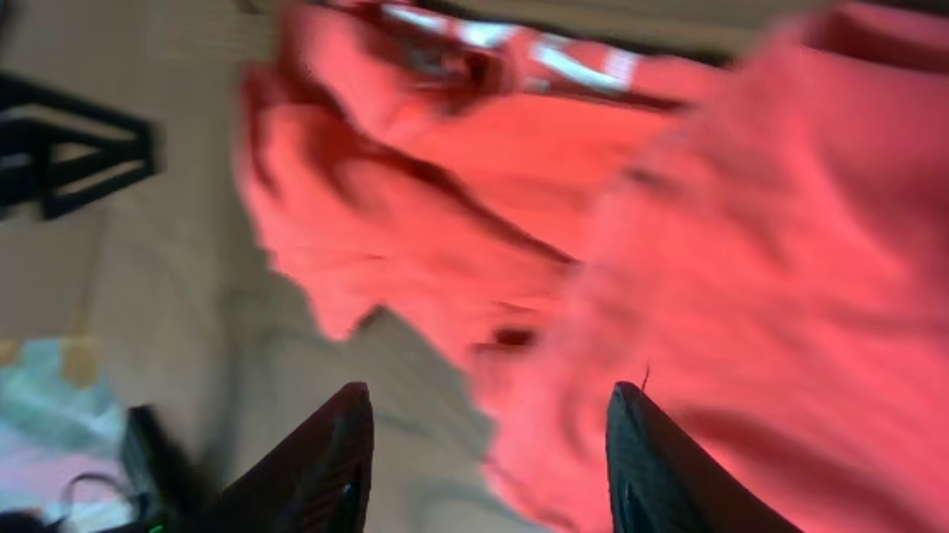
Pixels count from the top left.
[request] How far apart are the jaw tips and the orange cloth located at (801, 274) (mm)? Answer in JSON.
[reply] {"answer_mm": 113}
